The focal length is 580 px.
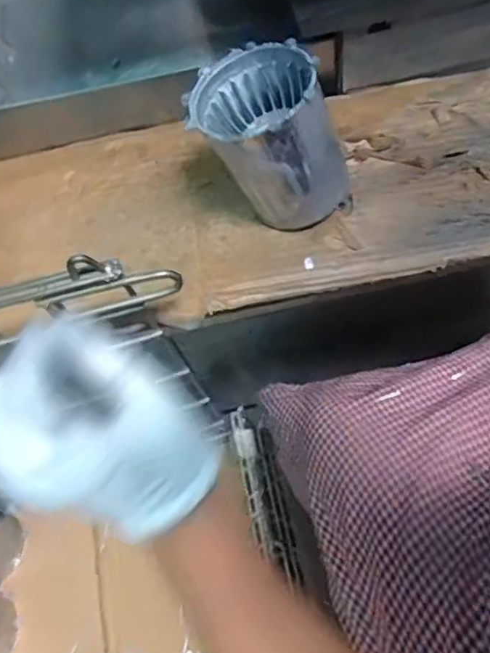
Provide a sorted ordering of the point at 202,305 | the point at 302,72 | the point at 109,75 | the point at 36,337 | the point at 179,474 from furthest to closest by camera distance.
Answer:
the point at 109,75, the point at 202,305, the point at 302,72, the point at 179,474, the point at 36,337

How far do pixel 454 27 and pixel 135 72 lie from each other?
28.9cm

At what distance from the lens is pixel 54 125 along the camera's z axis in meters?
0.536

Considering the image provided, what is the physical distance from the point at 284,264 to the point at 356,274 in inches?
2.21

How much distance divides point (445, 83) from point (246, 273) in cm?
27.1

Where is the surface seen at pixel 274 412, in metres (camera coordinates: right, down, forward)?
(0.036, 0.099, 0.701)

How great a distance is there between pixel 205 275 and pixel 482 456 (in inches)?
12.05

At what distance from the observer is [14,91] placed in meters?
0.515

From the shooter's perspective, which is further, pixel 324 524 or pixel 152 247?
pixel 324 524

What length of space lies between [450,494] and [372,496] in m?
0.068

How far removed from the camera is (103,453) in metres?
0.293

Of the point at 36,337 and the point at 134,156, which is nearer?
the point at 36,337

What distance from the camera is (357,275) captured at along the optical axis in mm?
441

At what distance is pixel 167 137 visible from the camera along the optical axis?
530 mm

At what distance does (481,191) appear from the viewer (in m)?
0.454

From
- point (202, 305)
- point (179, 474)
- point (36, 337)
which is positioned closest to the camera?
point (36, 337)

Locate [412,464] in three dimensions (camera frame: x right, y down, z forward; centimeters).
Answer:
(15.5, 12.5, 54.1)

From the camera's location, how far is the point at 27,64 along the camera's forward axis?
520mm

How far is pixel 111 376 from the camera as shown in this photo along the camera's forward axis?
302 millimetres

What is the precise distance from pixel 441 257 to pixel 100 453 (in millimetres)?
288

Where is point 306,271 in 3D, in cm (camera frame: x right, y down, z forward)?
(4.8, -4.4, 44.4)

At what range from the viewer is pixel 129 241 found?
1.606ft

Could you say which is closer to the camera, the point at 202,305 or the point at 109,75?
the point at 202,305
